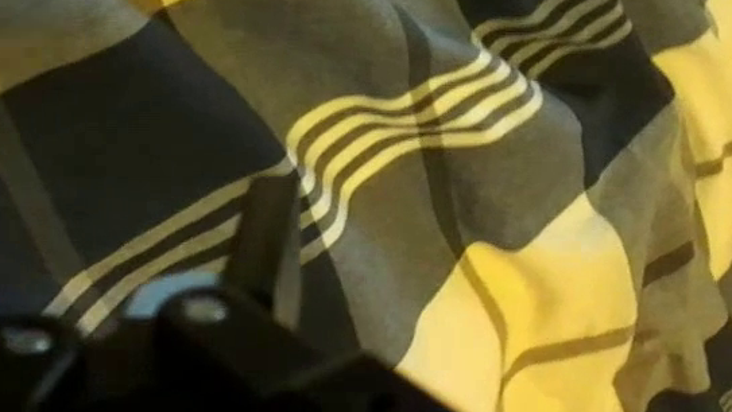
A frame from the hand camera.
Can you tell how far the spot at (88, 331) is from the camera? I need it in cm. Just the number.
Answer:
29
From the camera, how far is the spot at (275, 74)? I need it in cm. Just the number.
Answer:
33
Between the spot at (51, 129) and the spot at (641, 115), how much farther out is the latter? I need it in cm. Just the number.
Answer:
20
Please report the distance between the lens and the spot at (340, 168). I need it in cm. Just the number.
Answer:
36
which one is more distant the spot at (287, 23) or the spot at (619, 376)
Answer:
spot at (619, 376)
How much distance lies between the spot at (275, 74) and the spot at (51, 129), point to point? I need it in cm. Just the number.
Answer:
9
